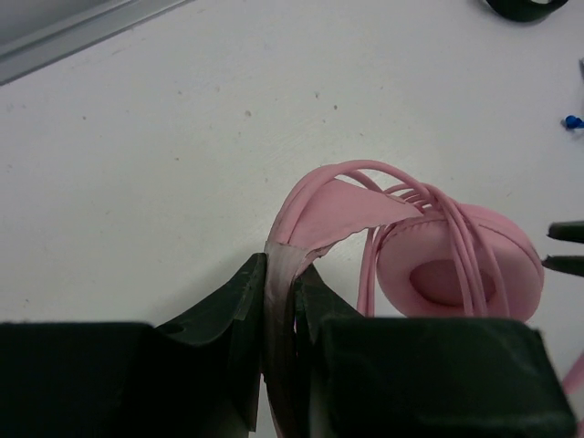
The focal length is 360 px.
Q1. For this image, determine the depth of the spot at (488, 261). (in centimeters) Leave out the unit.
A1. 20.2

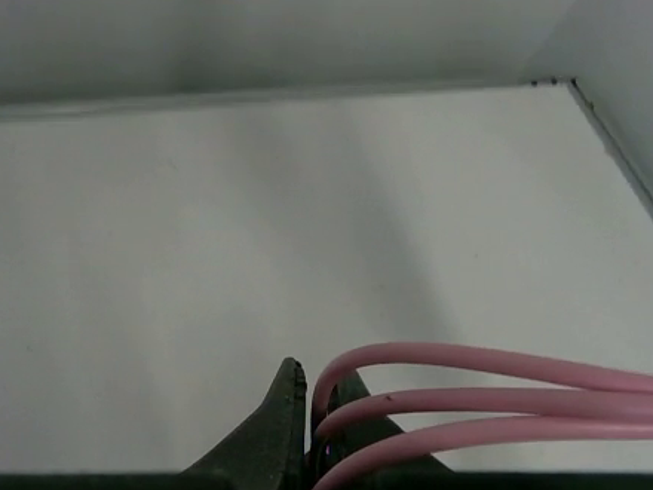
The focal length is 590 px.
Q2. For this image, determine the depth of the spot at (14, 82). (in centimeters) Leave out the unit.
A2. 49.2

